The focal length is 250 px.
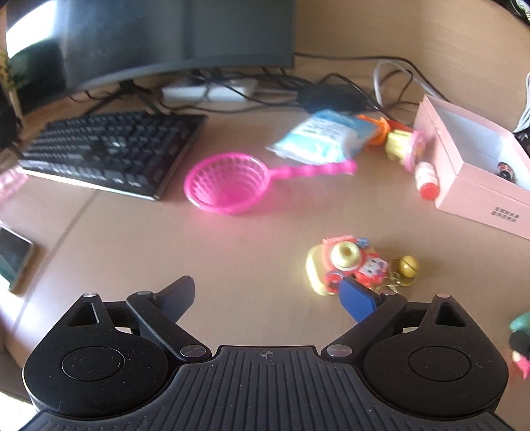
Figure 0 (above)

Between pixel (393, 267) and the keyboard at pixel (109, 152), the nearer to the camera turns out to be pixel (393, 267).
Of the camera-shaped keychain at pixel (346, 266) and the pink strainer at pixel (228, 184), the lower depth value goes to the camera-shaped keychain.
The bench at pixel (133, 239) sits 0.220 meters from the camera.
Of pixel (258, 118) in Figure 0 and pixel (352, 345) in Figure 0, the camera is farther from pixel (258, 118) in Figure 0.
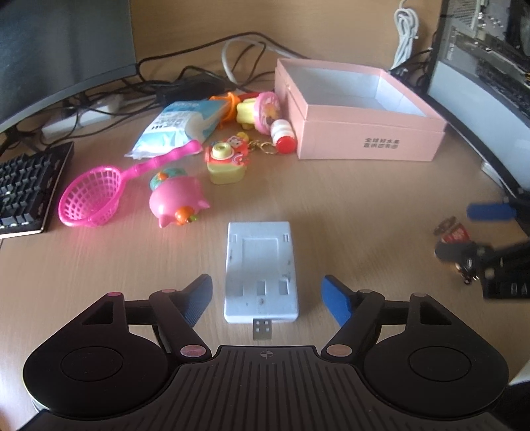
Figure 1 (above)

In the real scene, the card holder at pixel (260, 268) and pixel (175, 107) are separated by 0.224 meters, point to point.
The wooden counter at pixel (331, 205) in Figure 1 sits 0.230 meters from the camera.
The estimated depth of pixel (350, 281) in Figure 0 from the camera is 0.121 meters.
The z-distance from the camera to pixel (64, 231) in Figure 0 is 0.230 meters.
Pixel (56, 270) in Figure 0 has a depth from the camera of 0.195 meters.
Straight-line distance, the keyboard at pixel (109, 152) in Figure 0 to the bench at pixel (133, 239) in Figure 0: 0.132 meters.
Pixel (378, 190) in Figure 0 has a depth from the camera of 0.251 meters.
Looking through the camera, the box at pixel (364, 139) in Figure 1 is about 0.252 meters away.
